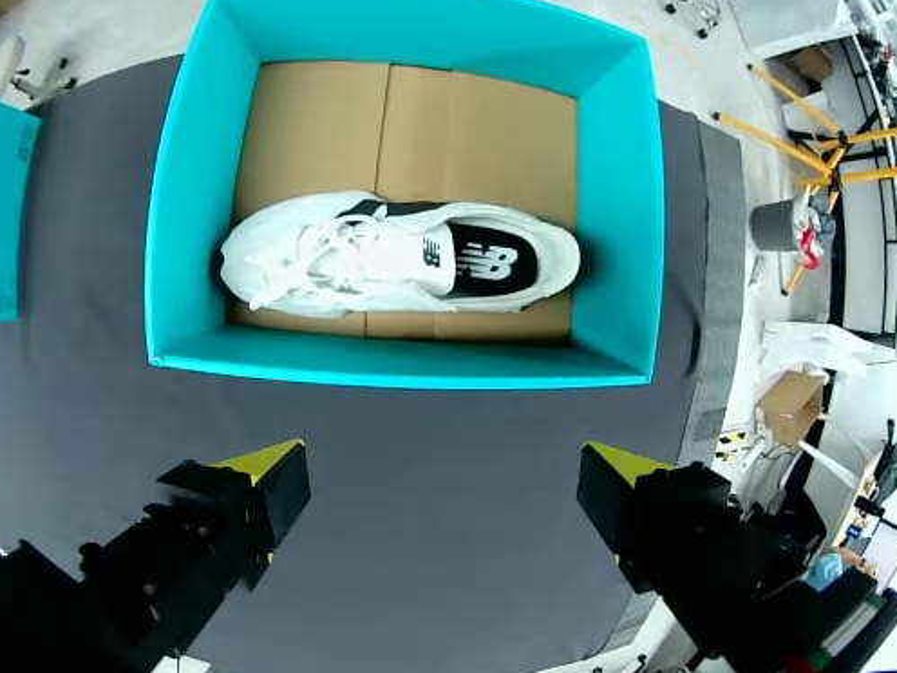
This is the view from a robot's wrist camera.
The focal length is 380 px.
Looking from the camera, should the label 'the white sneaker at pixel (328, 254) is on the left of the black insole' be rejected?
no
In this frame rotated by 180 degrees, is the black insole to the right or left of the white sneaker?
left
